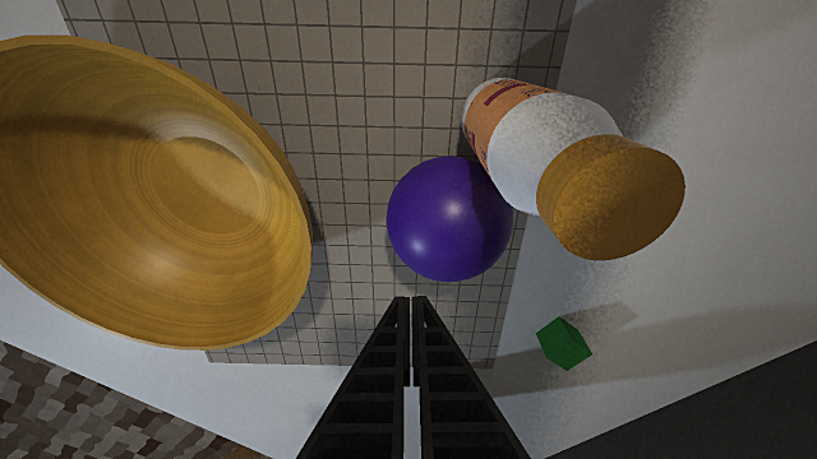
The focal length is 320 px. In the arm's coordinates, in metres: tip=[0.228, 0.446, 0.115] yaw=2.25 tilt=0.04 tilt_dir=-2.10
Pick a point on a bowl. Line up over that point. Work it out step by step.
Bowl: at (144, 198)
Where the gripper would land: (410, 263)
Gap right in the picture ≈ -0.174 m
Gap up in the picture ≈ 0.014 m
Picture right, in the arm's axes = (cos(yaw), sin(yaw)) = (cos(2.25), sin(2.25)) = (-0.628, 0.778)
Picture up, in the arm's axes = (-sin(yaw), cos(yaw)) = (-0.778, -0.628)
Move = gap right × picture right + gap up × picture up = -0.174 × (-0.628, 0.778) + 0.014 × (-0.778, -0.628) = (0.098, -0.144) m
Target = tip + move = (0.228, 0.446) + (0.098, -0.144) = (0.326, 0.302) m
Distance to move = √(0.098² + (-0.144)²) = 0.174 m
Lined up to begin with (within 0.02 m)? 0.174 ≥ 0.02, so no
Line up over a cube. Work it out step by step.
Cube: at (563, 343)
Where the gripper would land: (410, 263)
Gap right in the picture ≈ 0.116 m
Gap up in the picture ≈ -0.103 m
Picture right, in the arm's axes = (cos(yaw), sin(yaw)) = (cos(2.25), sin(2.25)) = (-0.628, 0.778)
Picture up, in the arm's axes = (-sin(yaw), cos(yaw)) = (-0.778, -0.628)
Move = gap right × picture right + gap up × picture up = 0.116 × (-0.628, 0.778) + (-0.103) × (-0.778, -0.628) = (0.007, 0.155) m
Target = tip + move = (0.228, 0.446) + (0.007, 0.155) = (0.235, 0.601) m
Distance to move = √(0.007² + 0.155²) = 0.155 m
Lined up to begin with (within 0.02 m)? 0.155 ≥ 0.02, so no
